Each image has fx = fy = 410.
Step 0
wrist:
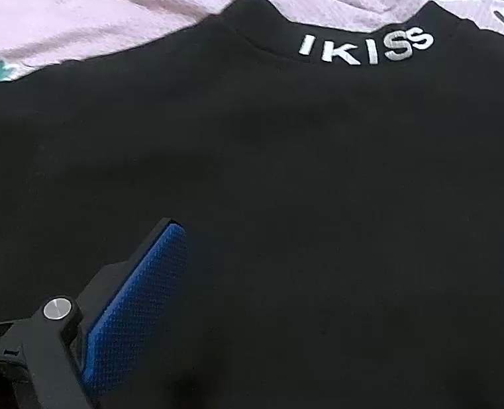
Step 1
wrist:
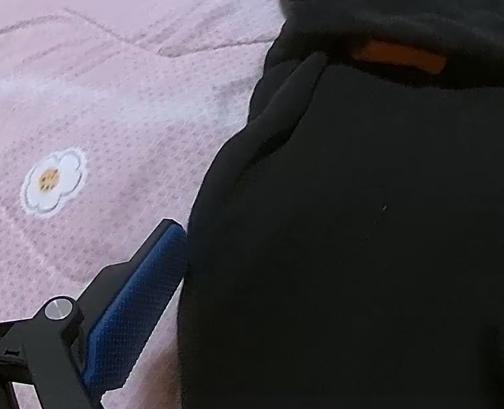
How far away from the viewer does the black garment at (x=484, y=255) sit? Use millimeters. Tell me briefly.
Depth: 130 millimeters.
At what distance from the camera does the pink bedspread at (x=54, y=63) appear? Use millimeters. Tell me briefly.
Roughly 226 millimeters from the viewpoint.
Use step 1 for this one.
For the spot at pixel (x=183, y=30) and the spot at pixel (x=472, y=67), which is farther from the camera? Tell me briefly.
It would be the spot at pixel (x=183, y=30).
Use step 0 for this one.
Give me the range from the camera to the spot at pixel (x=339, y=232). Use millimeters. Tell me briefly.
Around 174 millimeters.
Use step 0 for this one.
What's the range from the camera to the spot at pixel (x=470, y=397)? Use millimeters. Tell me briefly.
The depth is 137 millimeters.
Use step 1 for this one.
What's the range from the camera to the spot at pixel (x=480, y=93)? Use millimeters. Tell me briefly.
Roughly 179 millimeters from the viewpoint.
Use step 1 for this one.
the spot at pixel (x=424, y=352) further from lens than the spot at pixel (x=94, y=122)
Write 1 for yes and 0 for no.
0
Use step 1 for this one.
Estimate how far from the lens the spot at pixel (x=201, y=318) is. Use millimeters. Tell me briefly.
It's about 127 millimeters away.
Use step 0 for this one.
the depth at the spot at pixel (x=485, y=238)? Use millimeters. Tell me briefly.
Roughly 165 millimeters.
